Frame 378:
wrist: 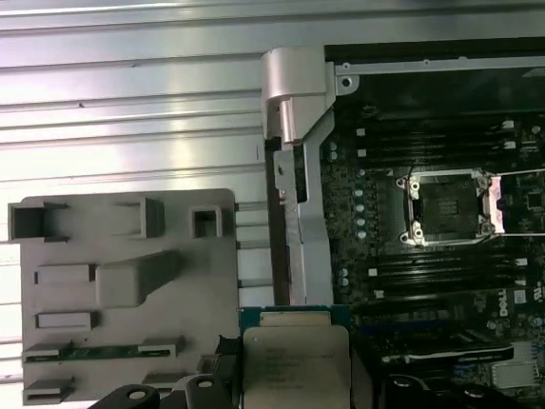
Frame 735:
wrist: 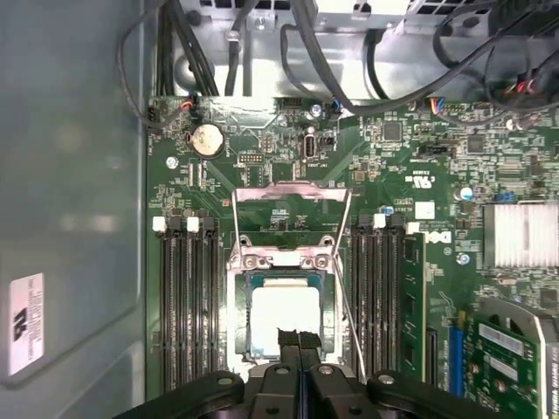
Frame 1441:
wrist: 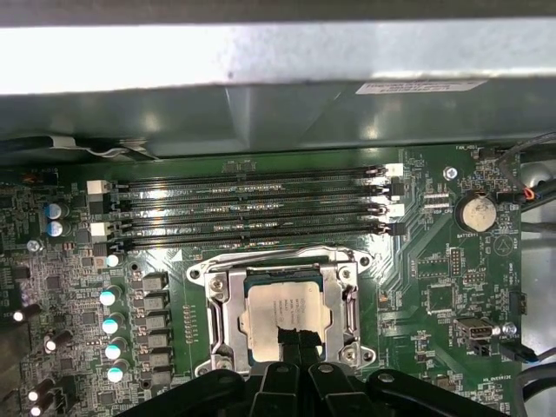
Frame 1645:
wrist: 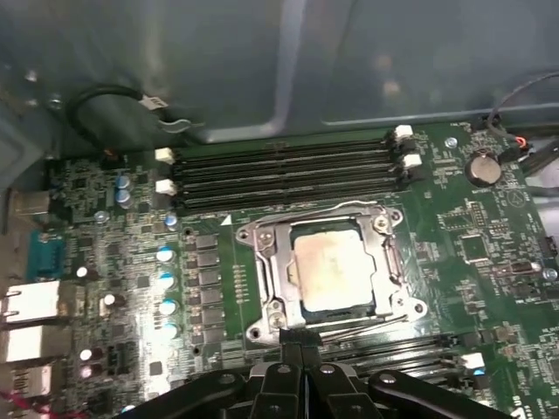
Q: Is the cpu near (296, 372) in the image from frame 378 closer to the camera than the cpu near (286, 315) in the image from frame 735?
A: yes
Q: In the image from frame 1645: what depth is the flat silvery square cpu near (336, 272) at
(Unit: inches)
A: around 7.7 inches
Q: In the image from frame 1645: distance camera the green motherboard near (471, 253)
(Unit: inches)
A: around 8.4 inches
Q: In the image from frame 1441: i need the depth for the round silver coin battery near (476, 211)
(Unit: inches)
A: around 7.6 inches
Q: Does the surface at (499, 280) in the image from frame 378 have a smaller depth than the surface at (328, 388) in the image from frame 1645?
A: no
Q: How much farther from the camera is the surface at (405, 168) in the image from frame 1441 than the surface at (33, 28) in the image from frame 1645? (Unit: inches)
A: 2.5 inches
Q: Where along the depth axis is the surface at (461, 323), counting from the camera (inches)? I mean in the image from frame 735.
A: around 8.9 inches
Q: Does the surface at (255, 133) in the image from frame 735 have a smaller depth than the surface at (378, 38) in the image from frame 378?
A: yes
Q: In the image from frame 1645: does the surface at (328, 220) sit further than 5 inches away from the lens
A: yes
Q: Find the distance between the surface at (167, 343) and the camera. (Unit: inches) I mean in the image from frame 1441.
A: around 7.3 inches
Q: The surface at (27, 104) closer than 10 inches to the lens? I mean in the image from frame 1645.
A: yes
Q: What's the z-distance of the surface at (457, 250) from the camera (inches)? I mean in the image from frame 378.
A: around 14.8 inches
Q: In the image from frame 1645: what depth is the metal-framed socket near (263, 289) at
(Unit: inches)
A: around 7.7 inches
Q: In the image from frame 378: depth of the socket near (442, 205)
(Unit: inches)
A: around 14.9 inches
